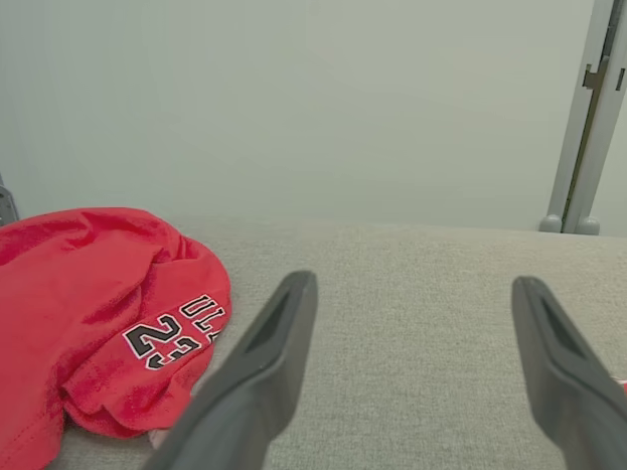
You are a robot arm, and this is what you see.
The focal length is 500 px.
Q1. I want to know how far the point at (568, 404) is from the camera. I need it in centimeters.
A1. The point at (568, 404) sits about 7.1 cm away.

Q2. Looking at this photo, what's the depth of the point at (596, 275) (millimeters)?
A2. Looks like 390 mm.

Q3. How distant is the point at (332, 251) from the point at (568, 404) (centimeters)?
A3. Best guess: 36.7 cm.

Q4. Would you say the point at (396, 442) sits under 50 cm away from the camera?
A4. Yes.

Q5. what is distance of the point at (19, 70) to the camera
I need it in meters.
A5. Around 0.861 m.

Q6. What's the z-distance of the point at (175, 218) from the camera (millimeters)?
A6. Maybe 535 mm.

